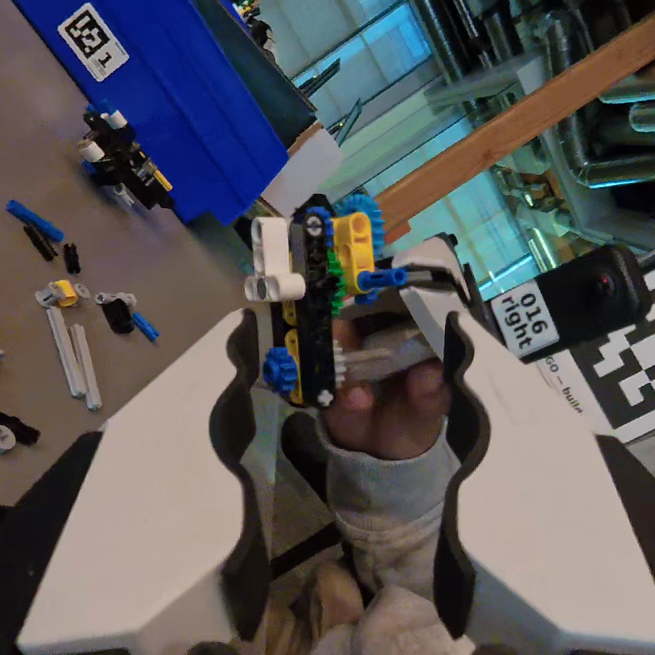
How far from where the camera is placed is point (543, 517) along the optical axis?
0.241ft

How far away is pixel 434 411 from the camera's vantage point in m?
0.275

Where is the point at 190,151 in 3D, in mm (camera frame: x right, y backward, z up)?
(-102, -442, 132)

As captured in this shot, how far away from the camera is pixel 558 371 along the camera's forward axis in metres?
0.767

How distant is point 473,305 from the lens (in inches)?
11.11

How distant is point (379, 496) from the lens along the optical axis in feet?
1.075

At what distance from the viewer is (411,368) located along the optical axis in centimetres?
25.5

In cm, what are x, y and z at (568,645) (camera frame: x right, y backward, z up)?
(2.8, -5.8, -3.7)

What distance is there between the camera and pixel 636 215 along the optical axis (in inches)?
155.09

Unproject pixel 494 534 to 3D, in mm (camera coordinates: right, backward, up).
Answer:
(23, -71, -29)

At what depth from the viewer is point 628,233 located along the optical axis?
3.849 m

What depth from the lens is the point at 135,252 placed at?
33.6cm
